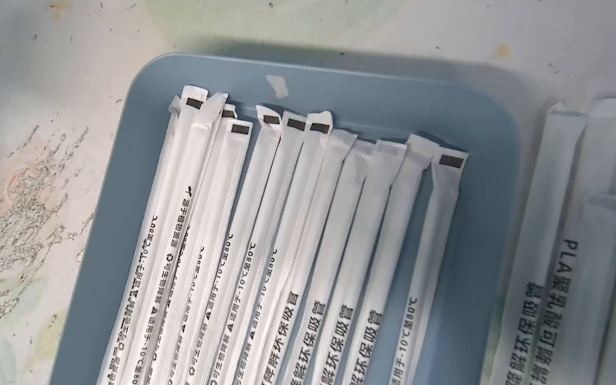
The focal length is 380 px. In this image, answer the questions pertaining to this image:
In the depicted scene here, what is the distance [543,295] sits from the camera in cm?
20.3

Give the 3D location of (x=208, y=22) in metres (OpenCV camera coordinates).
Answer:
(-0.067, -0.107, 0.246)

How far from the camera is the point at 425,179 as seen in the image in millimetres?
210

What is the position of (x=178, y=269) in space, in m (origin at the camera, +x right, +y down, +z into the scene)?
(-0.075, 0.042, 0.210)

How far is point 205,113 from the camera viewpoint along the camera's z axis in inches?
8.70

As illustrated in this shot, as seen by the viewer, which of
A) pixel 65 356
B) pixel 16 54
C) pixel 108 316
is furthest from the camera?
pixel 16 54

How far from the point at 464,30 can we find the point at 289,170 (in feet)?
0.38

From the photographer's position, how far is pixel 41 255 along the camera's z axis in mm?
231

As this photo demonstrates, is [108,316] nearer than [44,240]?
Yes

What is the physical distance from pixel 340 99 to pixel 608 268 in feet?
0.44

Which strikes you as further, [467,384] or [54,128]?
[54,128]

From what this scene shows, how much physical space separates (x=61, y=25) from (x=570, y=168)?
0.33 meters

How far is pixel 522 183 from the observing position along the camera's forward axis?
212 millimetres

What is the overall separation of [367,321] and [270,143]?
0.326 feet

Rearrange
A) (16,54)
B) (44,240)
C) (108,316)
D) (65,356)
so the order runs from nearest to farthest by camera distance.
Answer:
1. (65,356)
2. (108,316)
3. (44,240)
4. (16,54)

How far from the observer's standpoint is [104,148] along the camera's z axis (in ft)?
0.78

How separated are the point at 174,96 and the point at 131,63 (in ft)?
0.18

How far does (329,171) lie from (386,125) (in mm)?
36

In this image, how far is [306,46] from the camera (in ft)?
0.77

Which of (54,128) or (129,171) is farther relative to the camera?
(54,128)

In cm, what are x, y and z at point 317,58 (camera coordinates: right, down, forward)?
(0.4, -7.5, 23.4)

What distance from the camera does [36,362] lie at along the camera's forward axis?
219mm

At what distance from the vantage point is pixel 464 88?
189 mm
